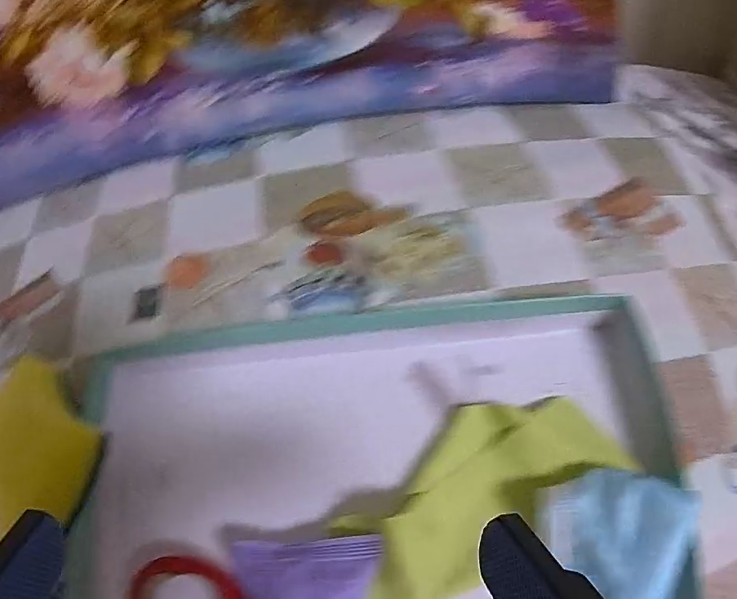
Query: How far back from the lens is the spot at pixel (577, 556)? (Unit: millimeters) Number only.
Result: 184
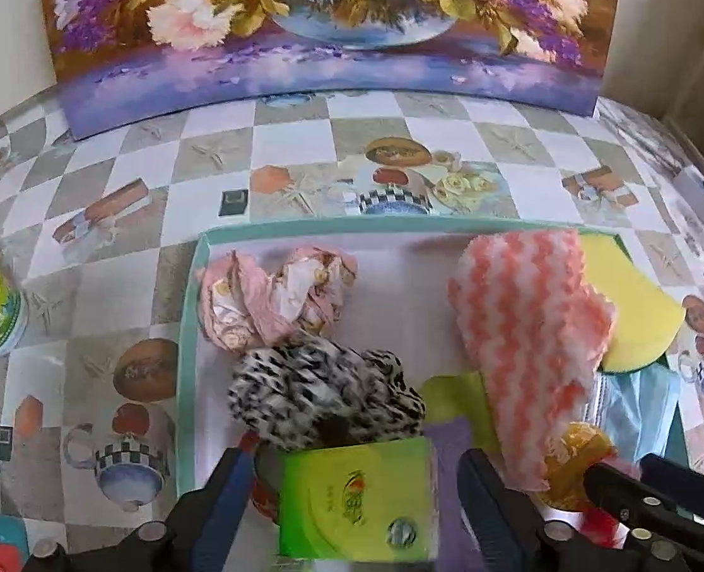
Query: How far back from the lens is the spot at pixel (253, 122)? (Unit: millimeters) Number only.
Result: 321
